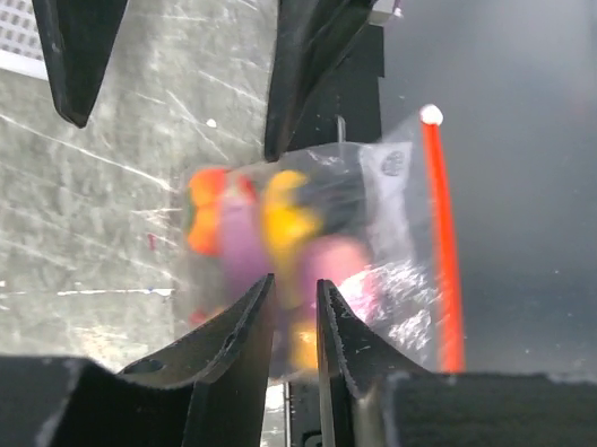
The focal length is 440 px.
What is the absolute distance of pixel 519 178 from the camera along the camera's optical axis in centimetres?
56.0

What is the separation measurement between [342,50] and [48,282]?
1.174 feet

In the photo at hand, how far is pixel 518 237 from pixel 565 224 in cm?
8.3

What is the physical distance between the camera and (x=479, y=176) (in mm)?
543

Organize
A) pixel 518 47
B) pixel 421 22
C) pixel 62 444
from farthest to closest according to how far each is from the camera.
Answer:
1. pixel 518 47
2. pixel 421 22
3. pixel 62 444

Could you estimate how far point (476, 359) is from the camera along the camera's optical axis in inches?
19.83

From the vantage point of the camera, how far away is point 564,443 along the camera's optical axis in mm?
29

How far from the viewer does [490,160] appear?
0.551 m

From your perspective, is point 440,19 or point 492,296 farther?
point 440,19

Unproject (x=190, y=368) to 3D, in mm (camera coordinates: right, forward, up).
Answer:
(-18, 75, -25)

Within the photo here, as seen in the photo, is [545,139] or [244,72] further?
[545,139]

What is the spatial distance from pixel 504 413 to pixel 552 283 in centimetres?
60.7

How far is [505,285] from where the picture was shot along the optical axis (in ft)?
1.737

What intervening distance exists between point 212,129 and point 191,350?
40.8cm

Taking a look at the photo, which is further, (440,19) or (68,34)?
(440,19)

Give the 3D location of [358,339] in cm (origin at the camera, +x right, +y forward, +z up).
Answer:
(1.3, 9.4, -2.5)

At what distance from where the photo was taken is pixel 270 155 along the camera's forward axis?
15.6 cm

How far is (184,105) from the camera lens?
464 millimetres

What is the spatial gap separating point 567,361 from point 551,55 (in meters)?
0.416

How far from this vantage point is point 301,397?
1.469 feet

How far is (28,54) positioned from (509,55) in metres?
0.566

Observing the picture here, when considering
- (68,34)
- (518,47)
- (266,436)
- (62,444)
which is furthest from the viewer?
(518,47)

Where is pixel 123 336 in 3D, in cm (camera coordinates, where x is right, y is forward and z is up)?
(-16.3, 41.5, -10.6)
